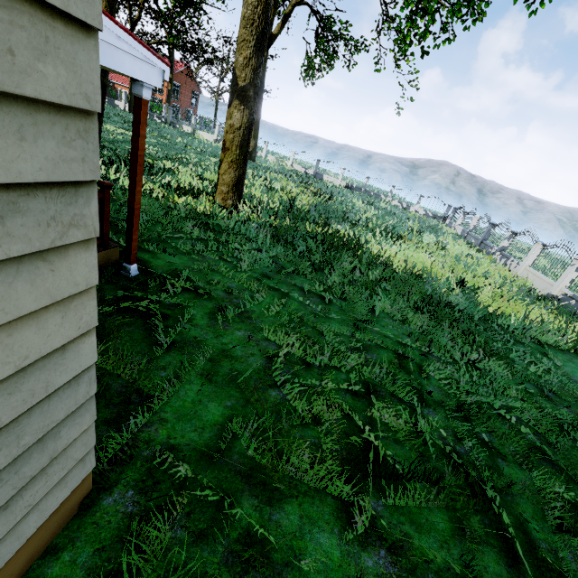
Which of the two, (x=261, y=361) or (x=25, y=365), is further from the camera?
(x=261, y=361)

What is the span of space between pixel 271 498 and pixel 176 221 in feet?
22.2

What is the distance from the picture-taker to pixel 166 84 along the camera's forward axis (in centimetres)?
4725

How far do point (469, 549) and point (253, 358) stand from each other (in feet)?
9.80

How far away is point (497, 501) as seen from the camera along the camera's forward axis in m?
3.22

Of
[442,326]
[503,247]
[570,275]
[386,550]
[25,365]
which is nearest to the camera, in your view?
[25,365]

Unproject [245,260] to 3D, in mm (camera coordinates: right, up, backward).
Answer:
(-1071, 696, -7066)

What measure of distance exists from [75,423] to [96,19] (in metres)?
1.90

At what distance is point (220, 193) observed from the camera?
9742 mm

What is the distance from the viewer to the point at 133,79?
3.74 meters

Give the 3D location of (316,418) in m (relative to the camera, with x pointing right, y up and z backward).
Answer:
(0.33, -1.54, -3.42)

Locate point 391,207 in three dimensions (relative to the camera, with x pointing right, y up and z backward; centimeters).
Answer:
(1064, 848, -2998)

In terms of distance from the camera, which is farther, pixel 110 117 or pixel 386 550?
pixel 110 117

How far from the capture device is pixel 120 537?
81.0 inches

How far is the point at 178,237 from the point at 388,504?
21.6ft

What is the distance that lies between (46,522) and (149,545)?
691 mm

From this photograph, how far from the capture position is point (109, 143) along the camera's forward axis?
14680 millimetres

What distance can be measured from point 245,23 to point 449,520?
35.0ft

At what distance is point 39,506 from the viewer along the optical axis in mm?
1647

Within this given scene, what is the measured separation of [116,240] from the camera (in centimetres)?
594

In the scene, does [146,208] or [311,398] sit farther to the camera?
[146,208]

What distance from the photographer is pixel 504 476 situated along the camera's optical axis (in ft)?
11.8

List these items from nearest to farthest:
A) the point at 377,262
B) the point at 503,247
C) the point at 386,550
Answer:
1. the point at 386,550
2. the point at 377,262
3. the point at 503,247
